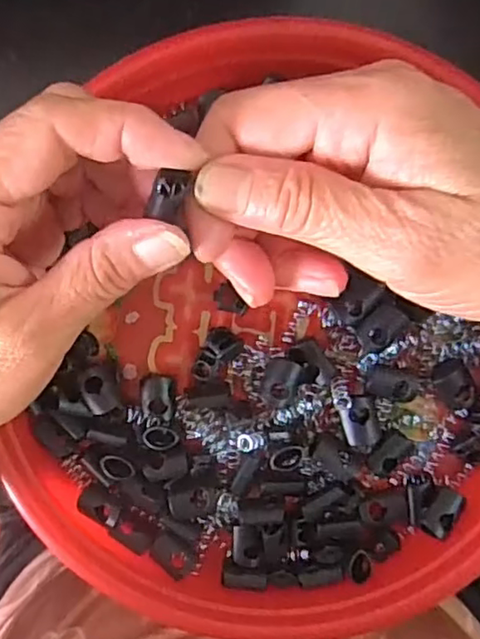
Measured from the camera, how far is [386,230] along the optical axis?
161 mm

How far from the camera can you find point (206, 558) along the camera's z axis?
10.46 inches

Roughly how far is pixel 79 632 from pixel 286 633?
0.115 m

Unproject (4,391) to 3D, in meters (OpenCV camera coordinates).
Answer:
(-0.073, 0.022, 0.181)

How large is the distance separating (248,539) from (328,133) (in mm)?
175

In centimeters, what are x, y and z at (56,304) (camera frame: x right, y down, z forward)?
(-5.4, -0.4, 17.5)

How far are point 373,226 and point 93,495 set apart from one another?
0.552 ft

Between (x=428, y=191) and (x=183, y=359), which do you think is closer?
(x=428, y=191)

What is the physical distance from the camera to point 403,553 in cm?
26.3

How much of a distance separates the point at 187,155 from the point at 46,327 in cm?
6.3

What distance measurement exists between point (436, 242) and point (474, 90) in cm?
10.5

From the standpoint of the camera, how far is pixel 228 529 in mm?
266

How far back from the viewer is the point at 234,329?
0.266 m

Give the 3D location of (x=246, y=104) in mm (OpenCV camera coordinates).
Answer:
(1, -59, 174)

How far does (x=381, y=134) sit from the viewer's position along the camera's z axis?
6.38 inches

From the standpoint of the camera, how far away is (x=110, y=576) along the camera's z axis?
0.832ft

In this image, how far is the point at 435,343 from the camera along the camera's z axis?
26.2 cm

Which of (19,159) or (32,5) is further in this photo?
(32,5)

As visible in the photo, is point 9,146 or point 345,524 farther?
point 345,524

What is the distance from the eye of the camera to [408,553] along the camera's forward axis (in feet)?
0.858
